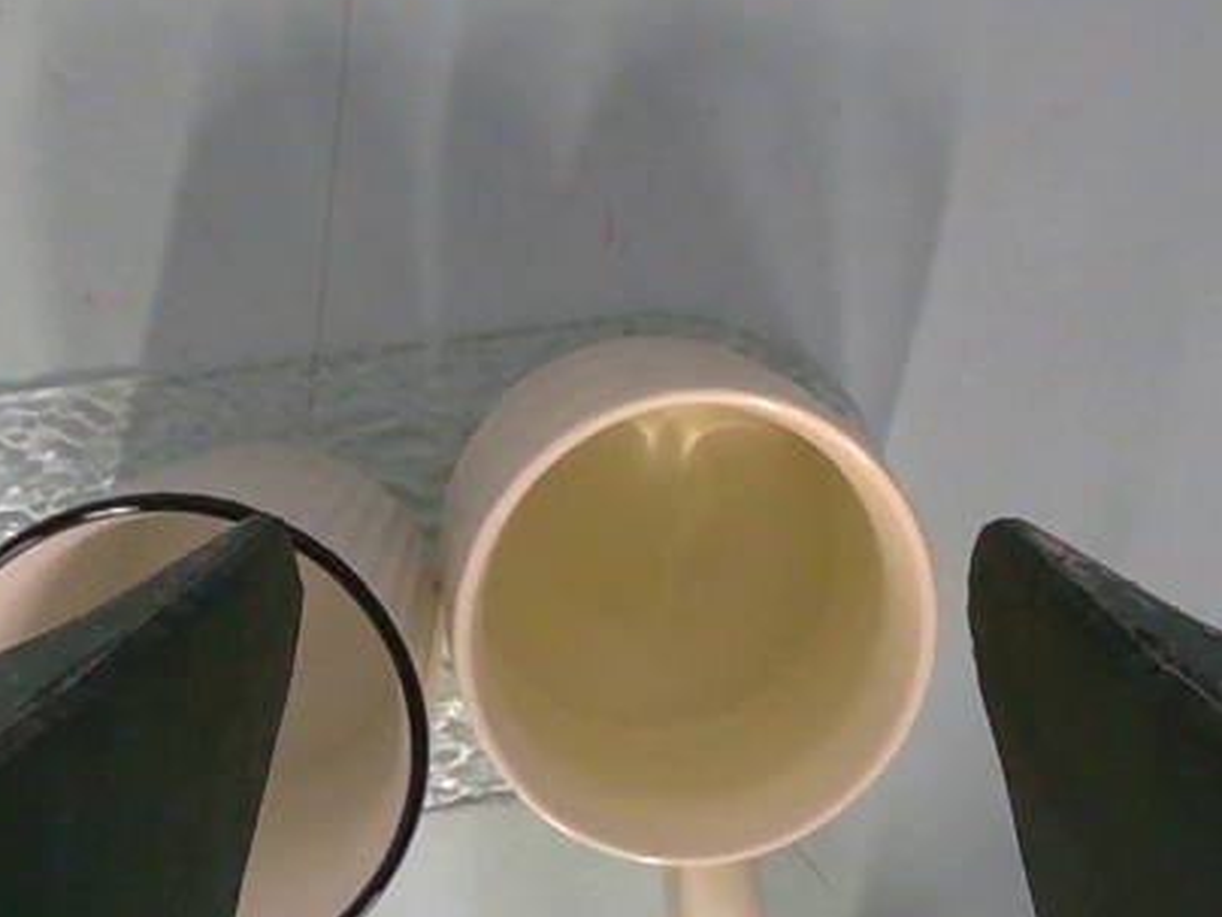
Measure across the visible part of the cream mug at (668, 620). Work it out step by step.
Actual span ≈ 9.1 cm
Edge pixels: (549, 822), (803, 392)
Span in the image = sqrt((803 - 549)^2 + (822 - 392)^2) = 499 px
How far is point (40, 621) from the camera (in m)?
0.229
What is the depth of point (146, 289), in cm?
30.9
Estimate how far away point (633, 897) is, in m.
0.331
